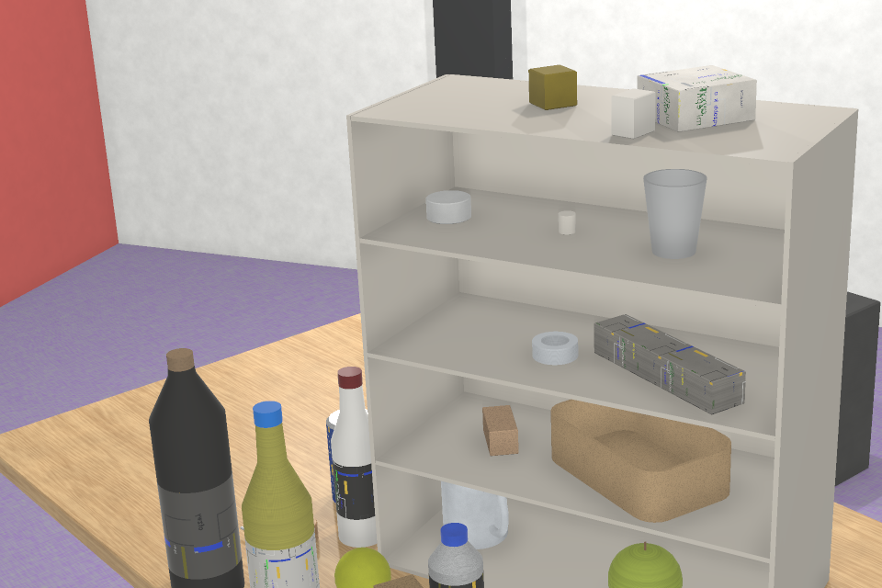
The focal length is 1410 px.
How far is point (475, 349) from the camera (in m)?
1.629
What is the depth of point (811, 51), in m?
4.177
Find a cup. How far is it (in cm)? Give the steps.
Location: (674, 210)
Edge pixels: (675, 169), (675, 258)
Span in pixels = 258 - 169 = 89 px
Real span: about 9.8 cm
Depth = focal length * real span / span in pixels = 1410 * 9.8 / 89 = 155.3 cm
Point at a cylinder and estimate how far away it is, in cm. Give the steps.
Location: (448, 207)
Edge pixels: (426, 207), (470, 207)
Span in pixels = 470 - 426 = 44 px
Real span: about 5.1 cm
Depth = focal length * real span / span in pixels = 1410 * 5.1 / 44 = 163.4 cm
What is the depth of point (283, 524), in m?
1.489
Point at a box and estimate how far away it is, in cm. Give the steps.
Location: (700, 97)
Edge pixels: (655, 104), (756, 89)
Span in pixels = sqrt((756 - 655)^2 + (104 - 89)^2) = 102 px
Real span: about 10.2 cm
Depth = focal length * real span / span in pixels = 1410 * 10.2 / 102 = 141.0 cm
